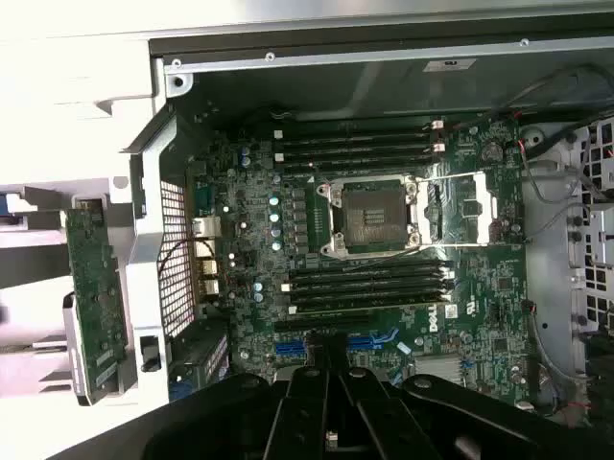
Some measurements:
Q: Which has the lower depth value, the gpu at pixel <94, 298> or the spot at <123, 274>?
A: gpu at pixel <94, 298>
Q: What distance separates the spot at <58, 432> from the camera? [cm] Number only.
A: 37
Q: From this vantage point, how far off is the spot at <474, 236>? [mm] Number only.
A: 329
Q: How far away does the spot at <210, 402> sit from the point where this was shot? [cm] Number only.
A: 9
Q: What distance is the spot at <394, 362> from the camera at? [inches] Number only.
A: 14
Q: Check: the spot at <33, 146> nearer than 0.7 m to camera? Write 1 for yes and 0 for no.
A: 1
